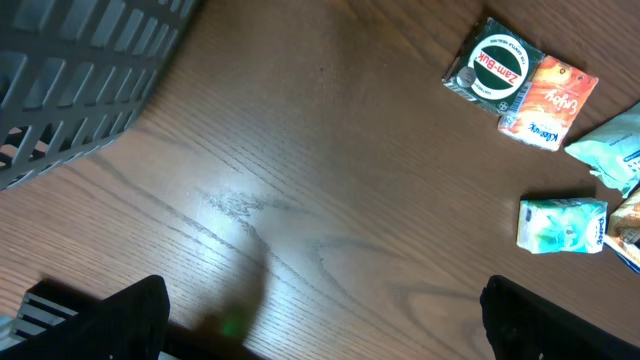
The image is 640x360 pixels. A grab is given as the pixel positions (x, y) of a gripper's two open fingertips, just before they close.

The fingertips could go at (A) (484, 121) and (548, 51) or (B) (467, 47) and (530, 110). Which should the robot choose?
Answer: A

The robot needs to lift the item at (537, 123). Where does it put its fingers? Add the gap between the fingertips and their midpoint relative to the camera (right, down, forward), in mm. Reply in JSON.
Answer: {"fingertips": [[484, 131], [536, 45]], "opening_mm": 90, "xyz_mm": [179, -87, 308]}

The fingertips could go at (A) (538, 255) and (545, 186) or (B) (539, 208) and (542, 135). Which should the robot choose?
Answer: A

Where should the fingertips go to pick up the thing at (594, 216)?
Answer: [[548, 183], [570, 255]]

